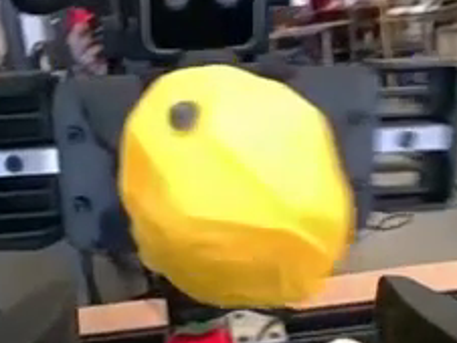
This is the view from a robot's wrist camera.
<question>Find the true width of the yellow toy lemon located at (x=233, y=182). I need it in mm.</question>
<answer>51 mm</answer>
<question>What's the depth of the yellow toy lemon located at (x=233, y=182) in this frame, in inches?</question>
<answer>5.3 in</answer>
